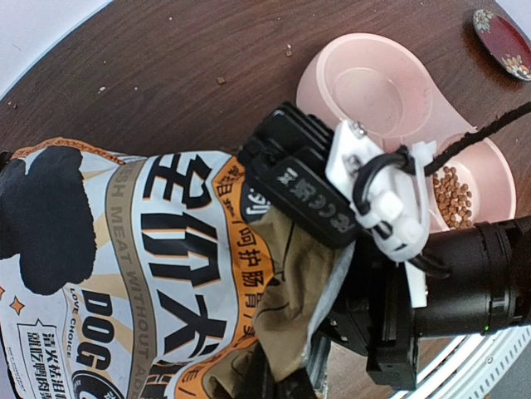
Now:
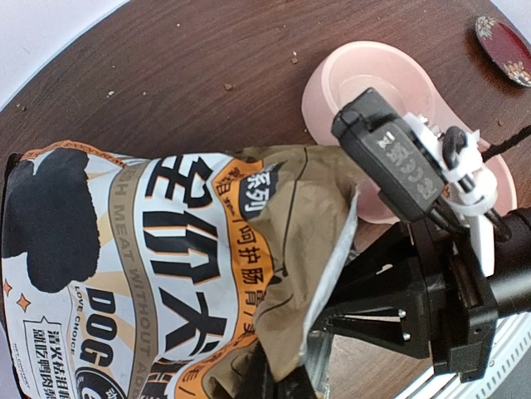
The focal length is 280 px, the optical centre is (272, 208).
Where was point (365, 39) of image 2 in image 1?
[361, 31]
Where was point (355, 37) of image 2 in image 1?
[351, 29]
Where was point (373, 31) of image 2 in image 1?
[369, 23]
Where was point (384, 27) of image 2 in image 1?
[381, 19]
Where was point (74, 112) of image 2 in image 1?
[65, 109]
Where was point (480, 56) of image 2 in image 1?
[478, 49]
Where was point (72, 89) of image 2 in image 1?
[63, 85]
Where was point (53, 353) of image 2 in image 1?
[49, 356]
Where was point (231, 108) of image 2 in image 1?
[224, 102]
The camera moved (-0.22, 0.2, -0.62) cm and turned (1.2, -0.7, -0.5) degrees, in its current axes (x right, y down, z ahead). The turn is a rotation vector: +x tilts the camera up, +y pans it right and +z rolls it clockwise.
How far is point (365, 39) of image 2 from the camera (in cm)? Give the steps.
In image 1: (361, 31)
Lens distortion: too large to triangulate
Depth ≈ 33.0 cm
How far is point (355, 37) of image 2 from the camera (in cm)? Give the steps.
In image 1: (351, 29)
Lens distortion: too large to triangulate
Depth ≈ 33.0 cm
